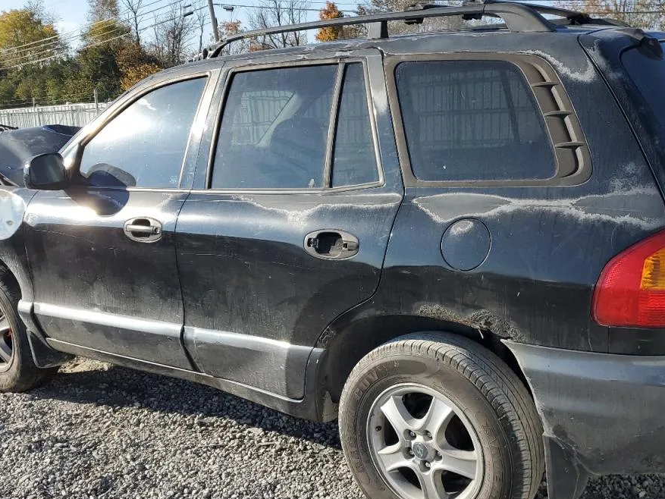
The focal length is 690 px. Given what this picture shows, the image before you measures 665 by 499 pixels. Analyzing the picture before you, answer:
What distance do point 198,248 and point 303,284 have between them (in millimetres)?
623

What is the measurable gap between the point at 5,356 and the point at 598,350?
3707 millimetres

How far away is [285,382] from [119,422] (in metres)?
1.48

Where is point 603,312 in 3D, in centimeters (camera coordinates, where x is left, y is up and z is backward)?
(-86, -20, -214)

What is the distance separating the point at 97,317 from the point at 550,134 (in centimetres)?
250

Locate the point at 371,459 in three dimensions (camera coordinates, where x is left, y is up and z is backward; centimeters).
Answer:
(-15, -84, -271)

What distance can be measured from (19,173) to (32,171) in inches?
57.9

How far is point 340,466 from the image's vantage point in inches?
129

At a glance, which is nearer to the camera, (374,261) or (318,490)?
(374,261)

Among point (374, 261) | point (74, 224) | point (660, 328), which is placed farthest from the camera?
point (74, 224)

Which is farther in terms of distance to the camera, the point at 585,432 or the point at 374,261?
the point at 374,261

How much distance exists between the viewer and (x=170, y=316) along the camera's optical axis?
337 centimetres

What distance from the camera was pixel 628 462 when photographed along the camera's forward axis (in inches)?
86.9

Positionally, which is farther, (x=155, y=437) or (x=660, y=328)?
(x=155, y=437)

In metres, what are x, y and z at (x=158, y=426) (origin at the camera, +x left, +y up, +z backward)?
(0.96, -0.99, -3.87)

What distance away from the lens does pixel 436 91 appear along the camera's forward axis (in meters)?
2.64

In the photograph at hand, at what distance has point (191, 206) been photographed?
10.7 ft

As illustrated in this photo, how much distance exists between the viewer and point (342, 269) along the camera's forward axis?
2.70m

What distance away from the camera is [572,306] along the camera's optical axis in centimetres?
218

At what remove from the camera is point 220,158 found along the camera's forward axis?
3.30 metres

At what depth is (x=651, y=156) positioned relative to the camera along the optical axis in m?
2.17

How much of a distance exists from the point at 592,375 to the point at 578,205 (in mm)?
554

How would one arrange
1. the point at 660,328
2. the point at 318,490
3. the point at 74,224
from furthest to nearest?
the point at 74,224, the point at 318,490, the point at 660,328
